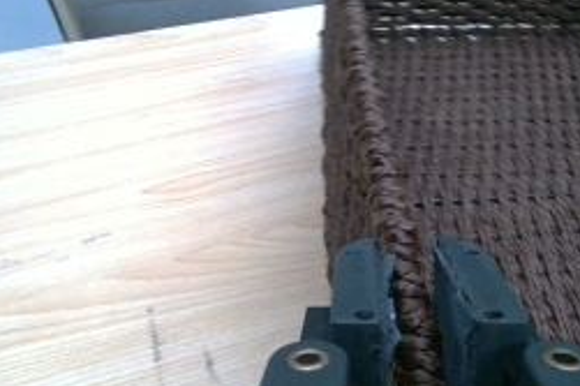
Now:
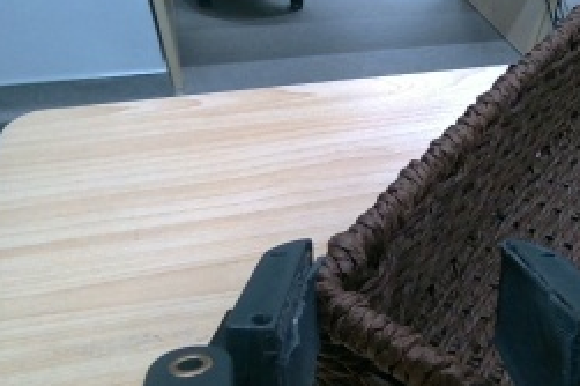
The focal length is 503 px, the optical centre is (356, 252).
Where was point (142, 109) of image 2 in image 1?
out of view
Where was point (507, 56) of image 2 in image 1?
hidden
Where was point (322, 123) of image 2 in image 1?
[187, 62]
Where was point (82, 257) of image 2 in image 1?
out of view
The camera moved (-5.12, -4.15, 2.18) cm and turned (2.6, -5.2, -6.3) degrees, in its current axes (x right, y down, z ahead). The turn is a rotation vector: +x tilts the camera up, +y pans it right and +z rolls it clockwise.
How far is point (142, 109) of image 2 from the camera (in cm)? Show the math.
Match in image 1: out of view, so can't triangulate
Depth ≈ 36.4 cm
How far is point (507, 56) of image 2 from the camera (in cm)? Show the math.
Match in image 1: hidden, so can't triangulate
Depth ≈ 166.9 cm
